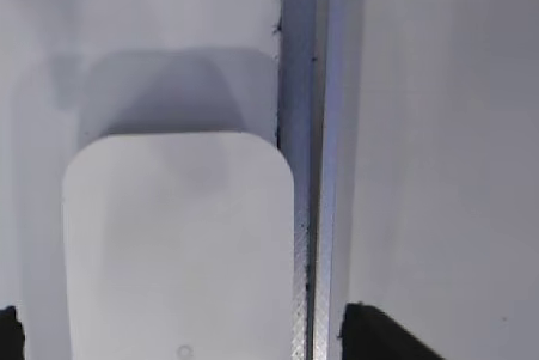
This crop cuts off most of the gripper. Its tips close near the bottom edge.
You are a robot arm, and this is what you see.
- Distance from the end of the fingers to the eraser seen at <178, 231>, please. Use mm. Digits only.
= 48
